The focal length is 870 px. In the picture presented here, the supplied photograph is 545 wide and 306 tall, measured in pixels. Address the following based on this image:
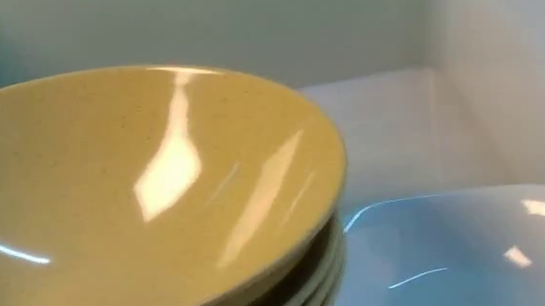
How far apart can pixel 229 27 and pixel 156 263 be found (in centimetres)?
27.5

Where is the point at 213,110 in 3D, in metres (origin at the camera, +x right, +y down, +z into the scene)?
(-0.029, -0.021, 0.423)

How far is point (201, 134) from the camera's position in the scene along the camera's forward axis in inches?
16.70

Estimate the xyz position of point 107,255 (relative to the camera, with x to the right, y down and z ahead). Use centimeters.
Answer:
(-8.0, 5.0, 42.0)

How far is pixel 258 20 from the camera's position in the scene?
0.64 metres

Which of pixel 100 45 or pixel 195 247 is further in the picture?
pixel 100 45

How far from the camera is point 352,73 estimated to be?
67.4 centimetres

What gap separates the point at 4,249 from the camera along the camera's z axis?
409mm

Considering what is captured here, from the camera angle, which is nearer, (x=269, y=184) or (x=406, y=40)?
(x=269, y=184)

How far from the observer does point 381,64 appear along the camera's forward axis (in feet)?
2.21

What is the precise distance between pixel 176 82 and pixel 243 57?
22.7cm

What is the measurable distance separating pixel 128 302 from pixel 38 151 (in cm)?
9.3

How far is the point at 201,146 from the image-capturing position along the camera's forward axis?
0.42m

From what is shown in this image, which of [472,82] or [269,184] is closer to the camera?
[269,184]

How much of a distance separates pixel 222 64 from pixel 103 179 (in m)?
0.24

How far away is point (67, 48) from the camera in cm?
63.6

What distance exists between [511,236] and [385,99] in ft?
0.78

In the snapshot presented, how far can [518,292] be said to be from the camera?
399mm

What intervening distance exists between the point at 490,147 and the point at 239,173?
0.733 feet

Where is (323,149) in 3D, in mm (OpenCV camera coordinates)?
(21, -1, 362)

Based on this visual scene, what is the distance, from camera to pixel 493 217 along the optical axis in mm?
419
